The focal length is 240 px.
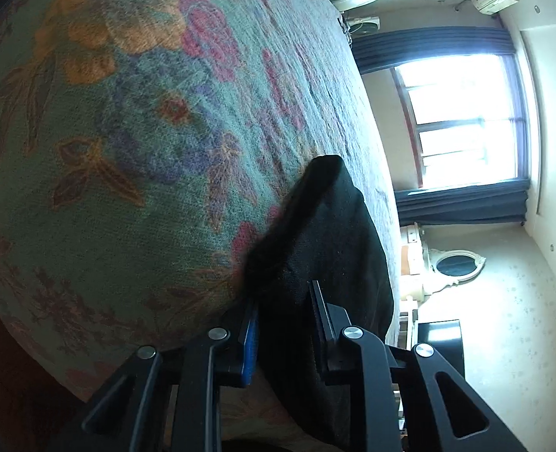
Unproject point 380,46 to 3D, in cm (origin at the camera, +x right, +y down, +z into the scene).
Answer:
(121.0, -217.4, 203.7)

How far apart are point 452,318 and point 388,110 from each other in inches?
106.58

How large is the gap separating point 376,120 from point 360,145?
2.813m

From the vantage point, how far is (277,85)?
0.164 metres

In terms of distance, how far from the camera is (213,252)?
0.093 meters

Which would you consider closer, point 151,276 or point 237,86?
point 151,276

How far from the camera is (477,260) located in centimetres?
236.5

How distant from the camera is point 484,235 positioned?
264.3 cm

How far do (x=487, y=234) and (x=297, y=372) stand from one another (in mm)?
4114

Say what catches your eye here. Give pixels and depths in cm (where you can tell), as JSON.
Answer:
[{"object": "floral bedspread", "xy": [128, 124], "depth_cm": 6.1}, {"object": "dark screen", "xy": [438, 341], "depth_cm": 168.3}, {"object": "bright window", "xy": [464, 117]}]

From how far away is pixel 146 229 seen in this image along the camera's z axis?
69mm

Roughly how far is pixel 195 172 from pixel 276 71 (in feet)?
0.438

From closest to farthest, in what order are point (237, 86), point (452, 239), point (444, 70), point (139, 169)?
point (139, 169)
point (237, 86)
point (444, 70)
point (452, 239)

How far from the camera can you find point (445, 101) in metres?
2.327

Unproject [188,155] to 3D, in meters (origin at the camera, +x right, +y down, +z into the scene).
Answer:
(-0.035, -0.027, 0.084)

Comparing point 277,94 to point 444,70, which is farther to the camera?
point 444,70

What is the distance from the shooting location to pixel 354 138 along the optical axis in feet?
1.454

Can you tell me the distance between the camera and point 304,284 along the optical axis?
0.123 metres
